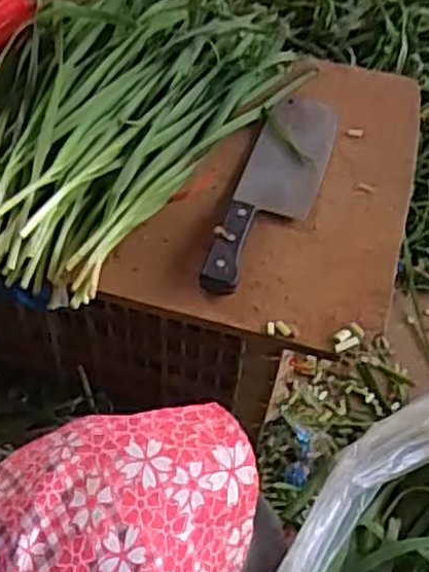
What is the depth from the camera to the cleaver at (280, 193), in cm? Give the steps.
Edges: (316, 100), (230, 294)
Physical size across the line of sight ≈ 18.9 cm
Size in pixels = sqrt((316 - 230)^2 + (294 - 100)^2) = 212 px
Focal length ≈ 740 px
Depth = focal length * physical size / size in pixels = 740 * 18.9 / 212 = 66.0 cm
